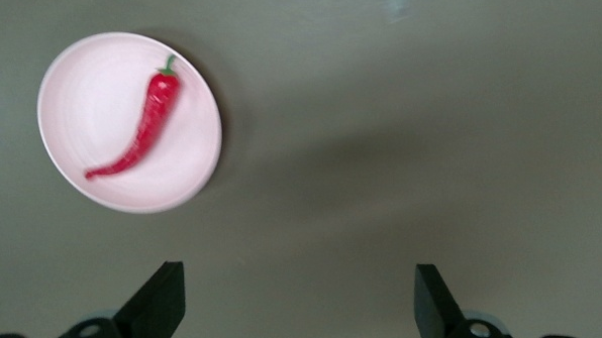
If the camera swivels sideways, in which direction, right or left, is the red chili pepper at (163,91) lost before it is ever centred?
right
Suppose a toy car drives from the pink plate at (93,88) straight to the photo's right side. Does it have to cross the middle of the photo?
yes
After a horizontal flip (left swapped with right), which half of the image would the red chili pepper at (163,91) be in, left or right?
right
